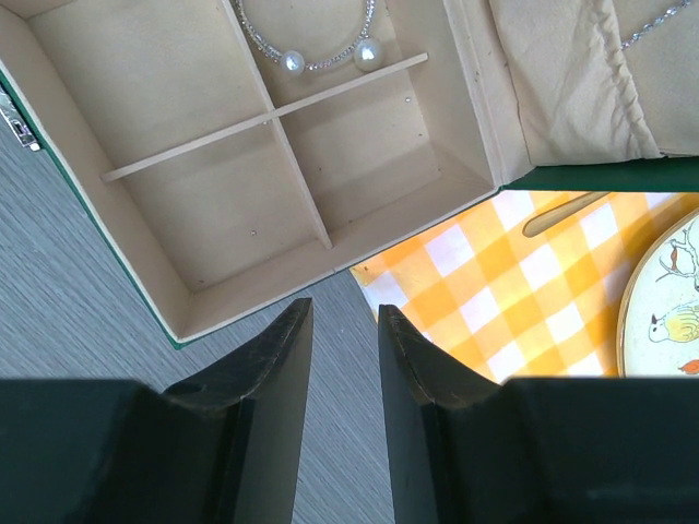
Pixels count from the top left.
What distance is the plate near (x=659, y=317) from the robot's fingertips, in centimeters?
29.7
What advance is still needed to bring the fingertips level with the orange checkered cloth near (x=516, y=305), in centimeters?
8.5
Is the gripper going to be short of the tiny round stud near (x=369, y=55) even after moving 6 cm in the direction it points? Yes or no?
yes
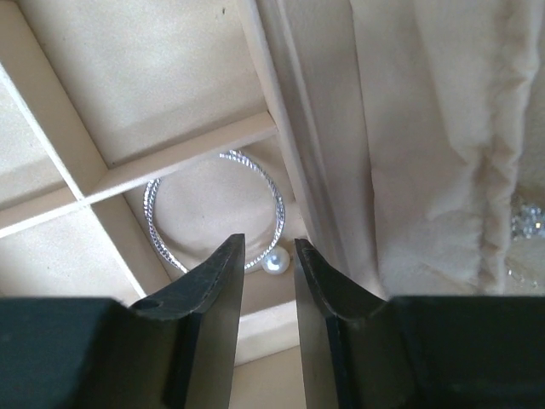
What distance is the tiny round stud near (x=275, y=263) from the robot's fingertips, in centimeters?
3.3
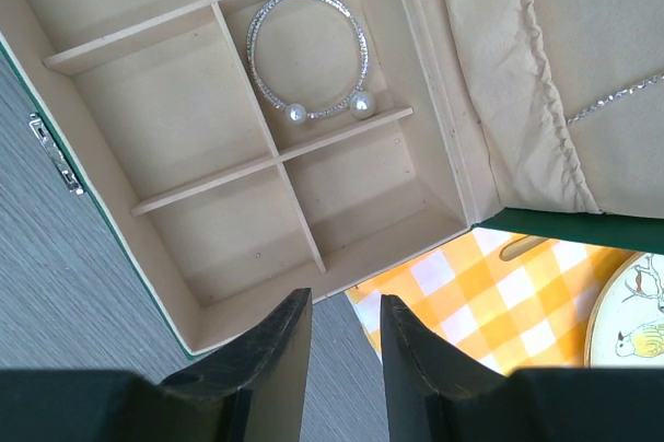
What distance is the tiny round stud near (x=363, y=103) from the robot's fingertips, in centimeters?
14.4
